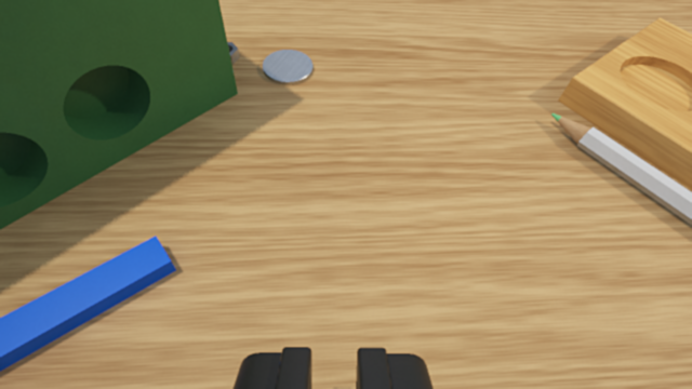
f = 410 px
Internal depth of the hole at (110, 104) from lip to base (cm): 1.4
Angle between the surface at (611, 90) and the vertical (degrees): 90
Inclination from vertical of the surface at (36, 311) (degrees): 90
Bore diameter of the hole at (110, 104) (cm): 2.7
